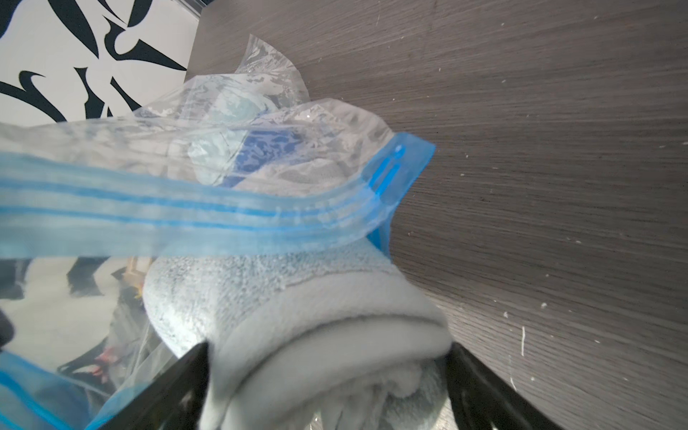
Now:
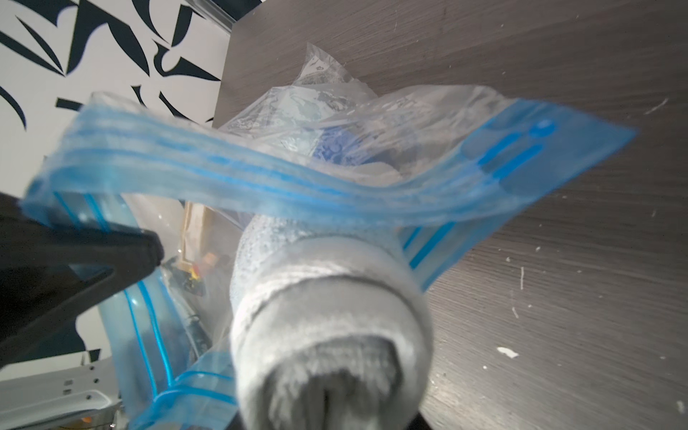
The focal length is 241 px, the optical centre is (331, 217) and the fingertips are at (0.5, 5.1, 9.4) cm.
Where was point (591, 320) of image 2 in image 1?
[614, 409]
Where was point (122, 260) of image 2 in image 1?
out of view
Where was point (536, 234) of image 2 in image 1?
[542, 287]
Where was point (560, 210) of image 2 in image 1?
[572, 258]
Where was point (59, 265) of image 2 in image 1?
out of view
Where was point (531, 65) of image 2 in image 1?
[537, 74]
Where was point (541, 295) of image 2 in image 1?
[548, 366]
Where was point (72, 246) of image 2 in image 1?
out of view
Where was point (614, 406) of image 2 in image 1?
out of view
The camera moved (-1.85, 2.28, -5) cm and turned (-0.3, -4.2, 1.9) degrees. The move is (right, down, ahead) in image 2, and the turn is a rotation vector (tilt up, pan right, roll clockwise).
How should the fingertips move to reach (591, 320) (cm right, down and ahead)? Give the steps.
Match in image 1: (614, 409)
Lens distortion: small
Corrected for the turn = (614, 409) rotated by (0.3, 4.2, -1.9) degrees = (666, 415)
Disparity in y = 415 − 320 = 95 px
Pixels from centre = 415 − 217 = 198 px
Depth = (focal length × move down − pixels from centre × move ahead) ÷ disparity = (241 × 2.28 − 198 × (-5)) ÷ 95 = (549.48 − (-990)) ÷ 95 = 1539.48 ÷ 95 = 16.2 cm
Right of the camera ≈ 17.6 cm
Down from the camera ≈ 6.5 cm
From the fingertips = (right, down, depth) − fingertips = (17.6, 6.5, 16.2) − (0.5, 5.1, 9.4) = (17.1, 1.4, 6.8) cm
If I closed now, would that point be between the fingertips? no
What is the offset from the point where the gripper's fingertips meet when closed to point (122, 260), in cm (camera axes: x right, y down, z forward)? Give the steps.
Match in image 1: out of view, so can't triangulate
Depth by eye ≈ 9.8 cm
Right of the camera = (x − centre x) × depth ÷ focal length = (122 − 331) × 9.8 ÷ 241 = -8.5 cm
Down from the camera = (y − centre y) × depth ÷ focal length = (260 − 217) × 9.8 ÷ 241 = 1.7 cm
From the fingertips = (right, down, depth) − fingertips = (-8.5, 1.7, 9.8) − (0.5, 5.1, 9.4) = (-9.0, -3.4, 0.4) cm
If I closed now, would that point be between the fingertips? no
